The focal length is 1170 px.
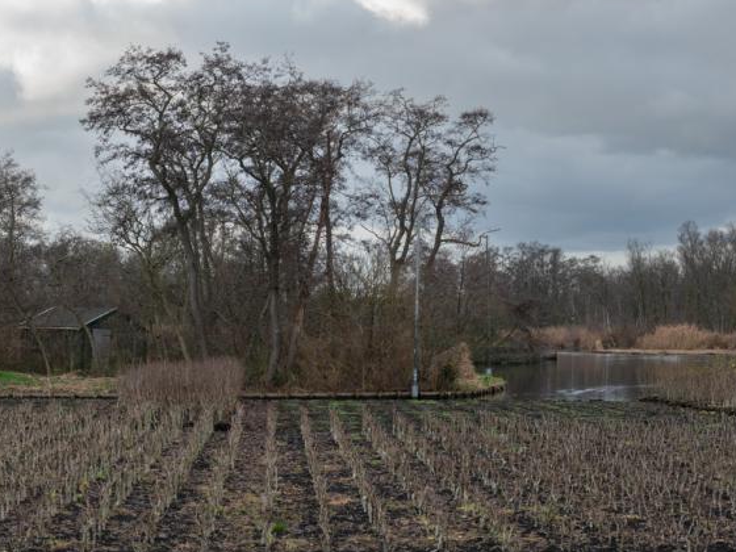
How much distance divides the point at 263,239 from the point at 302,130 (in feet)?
10.0

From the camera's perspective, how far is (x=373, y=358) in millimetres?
29607

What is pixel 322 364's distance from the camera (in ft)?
96.4

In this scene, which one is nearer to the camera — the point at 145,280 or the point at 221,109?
the point at 221,109

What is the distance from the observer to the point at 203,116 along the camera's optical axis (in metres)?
29.8

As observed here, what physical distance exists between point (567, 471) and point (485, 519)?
3309 mm

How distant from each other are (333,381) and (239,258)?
9.05 metres

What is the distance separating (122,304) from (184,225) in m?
13.9

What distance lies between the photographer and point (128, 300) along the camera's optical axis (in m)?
43.2

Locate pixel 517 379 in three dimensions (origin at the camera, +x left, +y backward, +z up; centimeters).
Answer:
(-553, -4434, -386)

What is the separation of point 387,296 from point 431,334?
5.13ft

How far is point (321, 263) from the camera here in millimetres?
33398

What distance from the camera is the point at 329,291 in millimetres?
32091

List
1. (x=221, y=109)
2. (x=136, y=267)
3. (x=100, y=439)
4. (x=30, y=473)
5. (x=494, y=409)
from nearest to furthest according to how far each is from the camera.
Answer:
(x=30, y=473)
(x=100, y=439)
(x=494, y=409)
(x=221, y=109)
(x=136, y=267)

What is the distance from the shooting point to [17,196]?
40773 millimetres

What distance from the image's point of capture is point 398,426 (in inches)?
760

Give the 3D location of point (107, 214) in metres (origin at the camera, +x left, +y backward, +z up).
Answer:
(8.39, -37.06, 1.98)

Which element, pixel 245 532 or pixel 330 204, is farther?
pixel 330 204

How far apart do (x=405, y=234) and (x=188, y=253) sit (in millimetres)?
8345

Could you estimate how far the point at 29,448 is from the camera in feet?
50.0

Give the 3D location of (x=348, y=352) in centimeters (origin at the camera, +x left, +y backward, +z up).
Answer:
(49, -2936, -193)

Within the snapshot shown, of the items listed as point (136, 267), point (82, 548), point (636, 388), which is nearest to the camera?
point (82, 548)

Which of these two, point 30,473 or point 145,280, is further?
point 145,280
